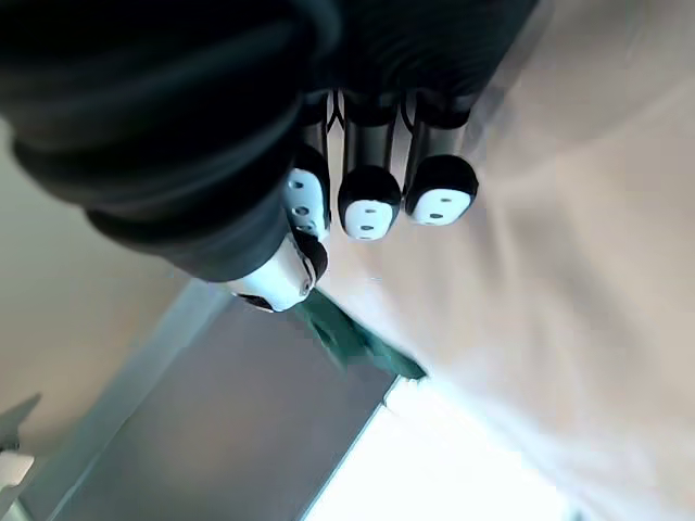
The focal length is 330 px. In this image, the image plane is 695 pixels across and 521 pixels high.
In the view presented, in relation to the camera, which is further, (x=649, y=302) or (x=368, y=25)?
(x=649, y=302)

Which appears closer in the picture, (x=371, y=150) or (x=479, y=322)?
(x=371, y=150)

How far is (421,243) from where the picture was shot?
227 millimetres

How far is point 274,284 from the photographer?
3.78 inches

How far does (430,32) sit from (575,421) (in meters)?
0.31

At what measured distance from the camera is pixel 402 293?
0.28m

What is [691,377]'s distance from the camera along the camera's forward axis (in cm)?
17.5

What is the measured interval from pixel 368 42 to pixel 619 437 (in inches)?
12.42

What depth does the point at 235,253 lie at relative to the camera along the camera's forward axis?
7.3 cm

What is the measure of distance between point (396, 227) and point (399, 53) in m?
0.17

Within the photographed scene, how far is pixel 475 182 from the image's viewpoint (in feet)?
0.33

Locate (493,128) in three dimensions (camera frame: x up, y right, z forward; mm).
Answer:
(64, 68, 145)

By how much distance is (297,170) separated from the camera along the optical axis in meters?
0.09

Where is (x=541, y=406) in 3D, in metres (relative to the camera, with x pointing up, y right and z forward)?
(-0.111, 0.169, 0.272)

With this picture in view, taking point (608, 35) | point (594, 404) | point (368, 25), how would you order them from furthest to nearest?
point (594, 404) → point (608, 35) → point (368, 25)

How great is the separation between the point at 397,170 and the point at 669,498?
343mm

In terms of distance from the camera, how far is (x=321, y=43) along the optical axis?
2.43 inches

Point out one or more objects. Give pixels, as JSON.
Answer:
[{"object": "green cloth", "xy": [365, 345]}]
